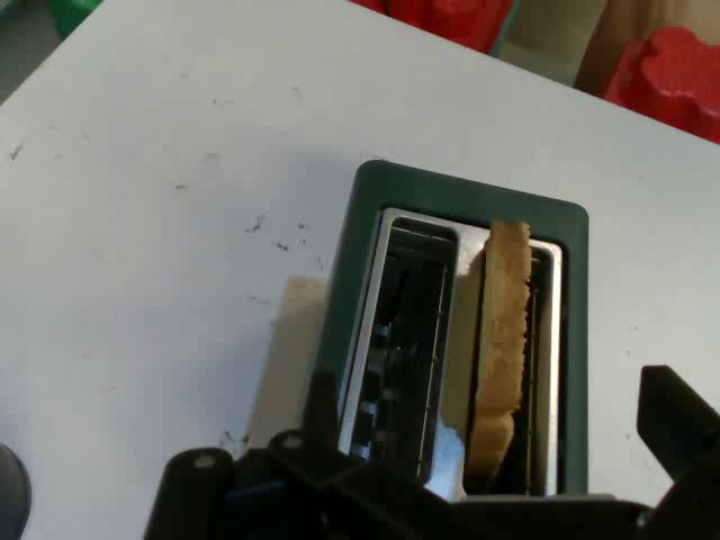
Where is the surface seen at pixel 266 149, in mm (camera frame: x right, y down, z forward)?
(-78, -99, 561)

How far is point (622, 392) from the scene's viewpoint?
19.29 inches

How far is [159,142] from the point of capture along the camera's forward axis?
54.9cm

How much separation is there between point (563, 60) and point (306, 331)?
1518 mm

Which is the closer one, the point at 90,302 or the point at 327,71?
the point at 90,302

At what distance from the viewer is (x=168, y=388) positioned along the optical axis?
0.446 meters

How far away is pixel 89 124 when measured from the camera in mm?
549

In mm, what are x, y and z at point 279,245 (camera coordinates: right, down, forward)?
(-61, -18, 514)

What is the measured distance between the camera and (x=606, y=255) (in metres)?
0.552

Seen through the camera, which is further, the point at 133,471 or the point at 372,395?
the point at 133,471

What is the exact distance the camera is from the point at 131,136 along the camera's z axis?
0.548 metres

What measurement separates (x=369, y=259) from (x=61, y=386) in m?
0.236

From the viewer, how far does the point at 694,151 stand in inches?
24.69

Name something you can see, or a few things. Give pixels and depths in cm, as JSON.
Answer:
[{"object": "toast", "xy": [503, 326], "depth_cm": 25.7}, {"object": "toaster", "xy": [450, 192], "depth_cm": 35.1}]

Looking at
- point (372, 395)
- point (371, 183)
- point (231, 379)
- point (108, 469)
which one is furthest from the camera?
point (231, 379)

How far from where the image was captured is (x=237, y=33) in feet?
2.054

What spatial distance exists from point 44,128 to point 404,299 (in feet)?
1.093

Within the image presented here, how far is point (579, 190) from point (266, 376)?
1.028ft
